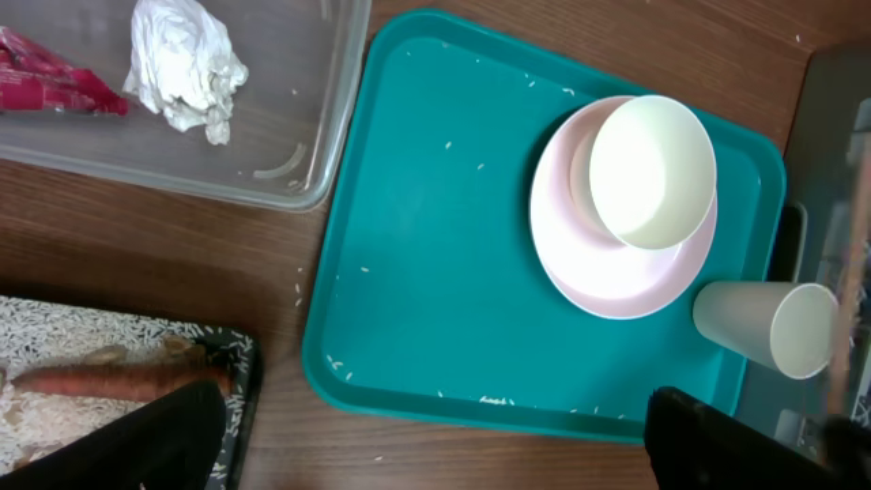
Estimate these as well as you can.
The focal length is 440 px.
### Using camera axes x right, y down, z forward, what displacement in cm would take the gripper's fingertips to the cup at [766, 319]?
(25.8, 2.3, 24.5)

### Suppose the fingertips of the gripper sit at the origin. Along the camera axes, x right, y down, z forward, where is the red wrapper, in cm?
(-22.2, -12.5, 15.3)

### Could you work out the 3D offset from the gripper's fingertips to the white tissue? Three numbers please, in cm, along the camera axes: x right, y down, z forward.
(-14.4, -13.5, 16.1)

